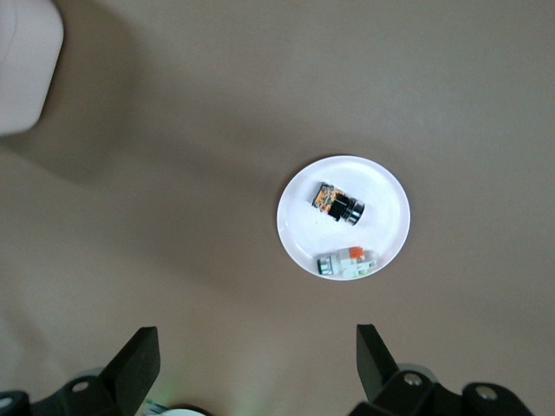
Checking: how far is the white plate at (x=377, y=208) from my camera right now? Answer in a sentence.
The distance from the camera to the white plate at (x=377, y=208) is 47.4 centimetres.
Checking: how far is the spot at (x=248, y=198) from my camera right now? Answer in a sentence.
The distance from the camera to the spot at (x=248, y=198) is 49.5 centimetres.
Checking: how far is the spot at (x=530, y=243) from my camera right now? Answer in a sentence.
The distance from the camera to the spot at (x=530, y=243) is 46.9 centimetres.
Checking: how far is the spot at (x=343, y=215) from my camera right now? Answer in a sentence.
The distance from the camera to the spot at (x=343, y=215) is 45.8 centimetres.
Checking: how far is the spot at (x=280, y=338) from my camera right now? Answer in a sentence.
The distance from the camera to the spot at (x=280, y=338) is 56.1 centimetres.
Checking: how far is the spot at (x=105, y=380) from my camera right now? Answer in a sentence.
The distance from the camera to the spot at (x=105, y=380) is 11.2 centimetres.
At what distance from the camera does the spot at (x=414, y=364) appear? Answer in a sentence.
From the viewpoint of this photo, the spot at (x=414, y=364) is 54.7 centimetres away.
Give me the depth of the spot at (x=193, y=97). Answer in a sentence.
The spot at (x=193, y=97) is at a depth of 46.1 centimetres.
